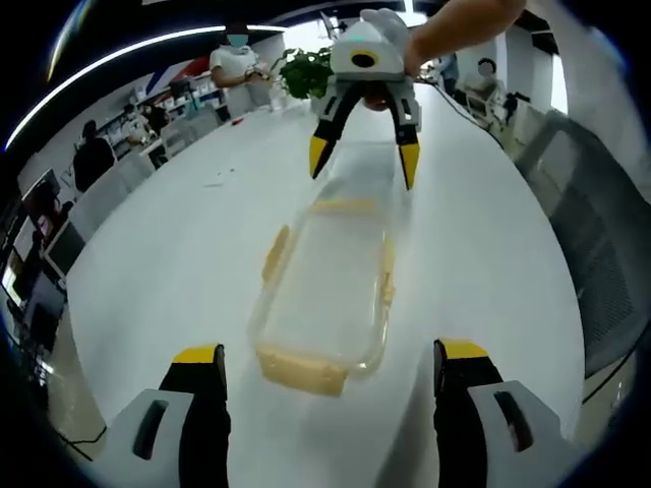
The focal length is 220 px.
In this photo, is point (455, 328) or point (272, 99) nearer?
point (455, 328)

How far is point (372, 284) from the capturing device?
0.180 m

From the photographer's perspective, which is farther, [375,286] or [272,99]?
[272,99]

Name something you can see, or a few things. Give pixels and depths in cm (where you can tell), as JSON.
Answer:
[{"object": "clear plastic food container", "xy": [331, 280]}, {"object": "white table", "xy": [183, 254], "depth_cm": 24.3}, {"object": "grey mesh chair", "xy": [600, 254]}, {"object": "potted plant", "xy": [305, 71], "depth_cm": 58.1}]

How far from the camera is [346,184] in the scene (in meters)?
0.293

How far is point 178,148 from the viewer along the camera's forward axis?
1.900 m

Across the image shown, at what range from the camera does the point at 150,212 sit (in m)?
0.369

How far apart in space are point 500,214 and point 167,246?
1.568 feet

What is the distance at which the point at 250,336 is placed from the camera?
160mm

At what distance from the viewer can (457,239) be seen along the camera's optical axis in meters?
0.199

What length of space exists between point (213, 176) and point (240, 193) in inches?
6.16

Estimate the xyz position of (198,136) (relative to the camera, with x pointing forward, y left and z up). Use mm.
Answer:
(1898, 1506, 1231)

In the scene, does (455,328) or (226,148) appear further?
(226,148)

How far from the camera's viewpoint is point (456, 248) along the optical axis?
0.628 ft

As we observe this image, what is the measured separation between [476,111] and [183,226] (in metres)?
3.399

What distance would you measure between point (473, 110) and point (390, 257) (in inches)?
130.08

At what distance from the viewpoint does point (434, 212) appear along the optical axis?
230 mm

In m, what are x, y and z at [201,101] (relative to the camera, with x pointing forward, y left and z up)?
(3.390, 2.895, 3.223)
